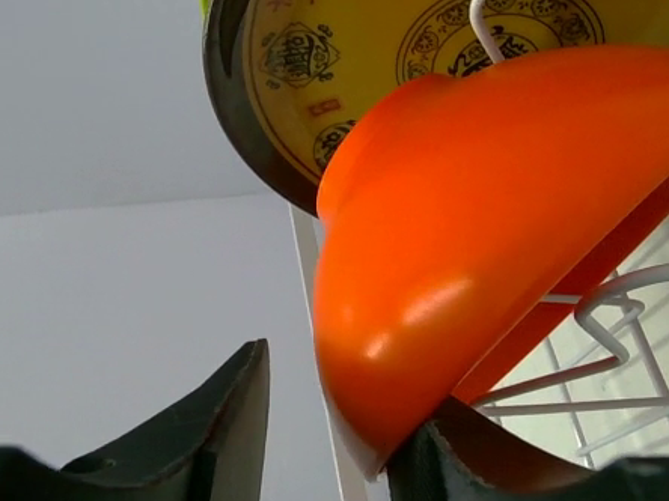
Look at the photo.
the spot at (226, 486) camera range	9.1 cm.
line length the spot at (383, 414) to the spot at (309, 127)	10.0 cm.
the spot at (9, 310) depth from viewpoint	68.9 cm.
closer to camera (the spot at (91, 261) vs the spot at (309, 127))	The spot at (309, 127).
